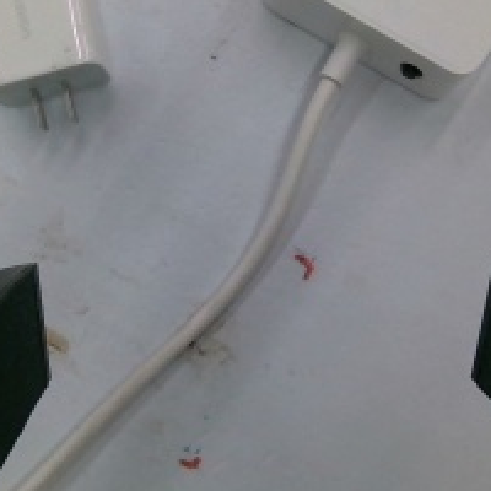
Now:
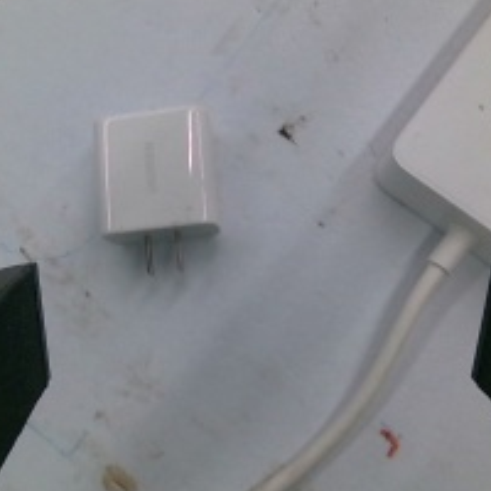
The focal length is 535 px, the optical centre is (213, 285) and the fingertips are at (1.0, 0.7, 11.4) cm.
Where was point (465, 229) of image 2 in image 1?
[354, 36]
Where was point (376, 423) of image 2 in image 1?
[290, 249]
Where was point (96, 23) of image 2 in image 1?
out of view
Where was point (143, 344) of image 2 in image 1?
[53, 206]
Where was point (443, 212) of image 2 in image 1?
[332, 23]
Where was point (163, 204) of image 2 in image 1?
[40, 48]
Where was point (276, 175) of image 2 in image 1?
[161, 12]
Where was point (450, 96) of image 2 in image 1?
out of view
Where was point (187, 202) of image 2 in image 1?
[64, 42]
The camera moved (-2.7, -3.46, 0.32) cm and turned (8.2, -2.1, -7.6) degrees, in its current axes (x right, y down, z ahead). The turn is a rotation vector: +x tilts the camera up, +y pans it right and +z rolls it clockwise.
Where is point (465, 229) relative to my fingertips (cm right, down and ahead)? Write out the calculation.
Same point in image 1: (354, 36)
Lens distortion: small
Without the rotation = (354, 36) rotated by (-8.2, 2.1, 7.6) degrees = (393, 142)
Disparity in y = 142 − 229 = -87 px
Pixels from centre = 142 − 285 = -143 px
Depth = (focal length × move down − pixels from centre × move ahead) ÷ disparity = (535 × (-3.46) − (-143) × 0.32) ÷ (-87) = (-1851.1 − (-45.76)) ÷ (-87) = -1805.34 ÷ (-87) = 20.8 cm
Right of the camera = (x − centre x) × depth ÷ focal length = (465 − 213) × 20.8 ÷ 535 = 9.8 cm
Down from the camera = (y − centre y) × depth ÷ focal length = (229 − 285) × 20.8 ÷ 535 = -2.2 cm
From the fingertips = (right, down, depth) − fingertips = (9.8, -2.2, 20.8) − (1.0, 0.7, 11.4) = (8.8, -2.9, 9.4) cm
Between the fingers? no
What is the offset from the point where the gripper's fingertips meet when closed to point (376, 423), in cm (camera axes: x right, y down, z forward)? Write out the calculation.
Same point in image 1: (290, 249)
Lens distortion: small
Without the rotation = (290, 249) rotated by (-8.2, 2.1, 7.6) degrees = (309, 337)
Disparity in y = 337 − 423 = -86 px
Pixels from centre = 337 − 285 = 52 px
Depth = (focal length × move down − pixels from centre × move ahead) ÷ disparity = (535 × (-3.46) − 52 × 0.32) ÷ (-86) = (-1851.1 − 16.64) ÷ (-86) = -1867.74 ÷ (-86) = 21.7 cm
Right of the camera = (x − centre x) × depth ÷ focal length = (376 − 213) × 21.7 ÷ 535 = 6.6 cm
Down from the camera = (y − centre y) × depth ÷ focal length = (423 − 285) × 21.7 ÷ 535 = 5.6 cm
From the fingertips = (right, down, depth) − fingertips = (6.6, 5.6, 21.7) − (1.0, 0.7, 11.4) = (5.6, 4.9, 10.3) cm
Between the fingers? no
